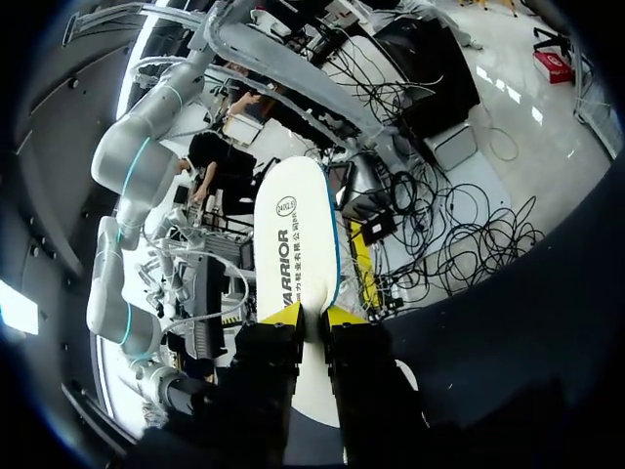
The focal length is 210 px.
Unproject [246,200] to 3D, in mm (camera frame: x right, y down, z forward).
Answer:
(-816, -349, 2370)

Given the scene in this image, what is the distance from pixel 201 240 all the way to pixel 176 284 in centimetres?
56.2

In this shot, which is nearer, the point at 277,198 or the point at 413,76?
the point at 277,198

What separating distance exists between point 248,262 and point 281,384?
5.700 ft

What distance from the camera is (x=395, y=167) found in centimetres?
100.5

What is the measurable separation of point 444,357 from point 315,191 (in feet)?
0.87

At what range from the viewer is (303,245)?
0.13 metres

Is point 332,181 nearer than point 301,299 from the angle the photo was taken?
No

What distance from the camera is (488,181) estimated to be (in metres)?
0.67

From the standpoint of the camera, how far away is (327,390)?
97 millimetres

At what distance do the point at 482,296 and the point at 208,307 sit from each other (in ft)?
4.24

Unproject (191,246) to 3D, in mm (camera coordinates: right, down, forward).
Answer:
(-1123, 154, 1652)

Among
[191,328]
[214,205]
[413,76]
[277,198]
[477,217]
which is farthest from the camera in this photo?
[214,205]

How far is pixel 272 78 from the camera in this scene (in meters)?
0.50

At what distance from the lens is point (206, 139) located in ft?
5.91

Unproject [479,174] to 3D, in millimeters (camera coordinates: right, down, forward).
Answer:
(770, -258, 709)

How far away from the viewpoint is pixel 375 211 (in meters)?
1.08

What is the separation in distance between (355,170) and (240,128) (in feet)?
10.94

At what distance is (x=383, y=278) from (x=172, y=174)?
104.1 cm

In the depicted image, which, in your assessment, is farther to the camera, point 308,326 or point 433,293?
point 433,293

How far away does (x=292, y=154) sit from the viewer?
7.465 ft

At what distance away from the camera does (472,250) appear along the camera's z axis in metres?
0.72

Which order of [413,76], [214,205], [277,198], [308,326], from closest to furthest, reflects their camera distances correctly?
[308,326] < [277,198] < [413,76] < [214,205]
